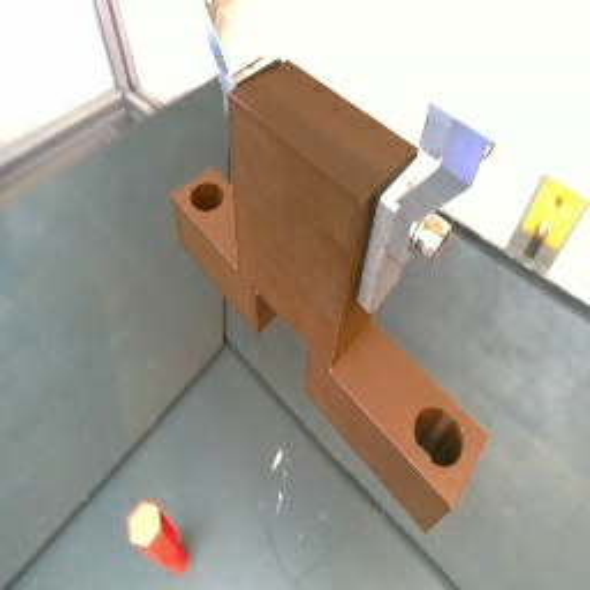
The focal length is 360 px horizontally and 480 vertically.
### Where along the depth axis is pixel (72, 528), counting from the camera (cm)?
approximately 33.9 cm

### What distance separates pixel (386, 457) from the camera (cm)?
approximately 16.0 cm

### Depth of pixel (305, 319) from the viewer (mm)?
approximately 162 mm

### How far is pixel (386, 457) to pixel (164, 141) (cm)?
approximately 33.0 cm

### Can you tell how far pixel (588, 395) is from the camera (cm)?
approximately 26.5 cm

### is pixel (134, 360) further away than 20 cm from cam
yes

